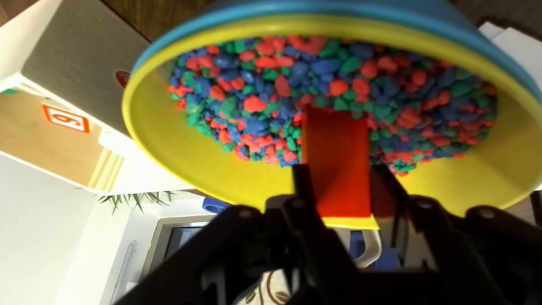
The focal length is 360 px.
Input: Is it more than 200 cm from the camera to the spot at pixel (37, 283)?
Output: No.
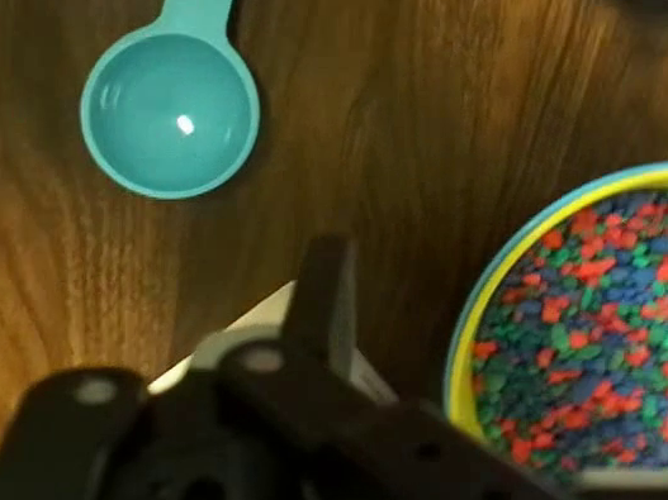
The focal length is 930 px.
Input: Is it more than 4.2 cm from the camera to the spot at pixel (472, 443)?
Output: Yes.
